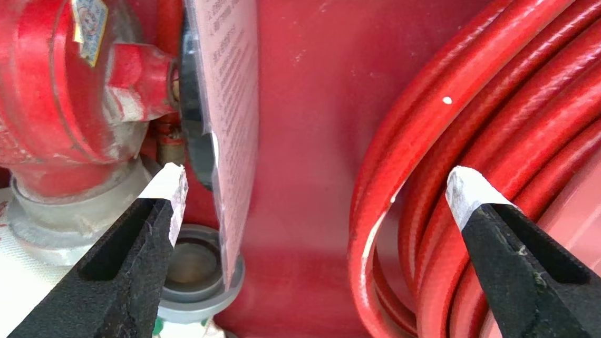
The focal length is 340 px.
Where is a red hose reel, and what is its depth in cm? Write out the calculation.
Pixel: (509, 109)
Edge pixels: (392, 107), (550, 202)
Size in the image = √((550 − 392)² + (202 − 107)²) = 184 px
Actual size ≈ 9.9 cm
Distance from the camera = focal length × actual size ÷ size in the image = 340 × 9.9 ÷ 184 = 18.3 cm
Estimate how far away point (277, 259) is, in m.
0.410
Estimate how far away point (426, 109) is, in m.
0.180
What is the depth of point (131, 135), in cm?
19.8
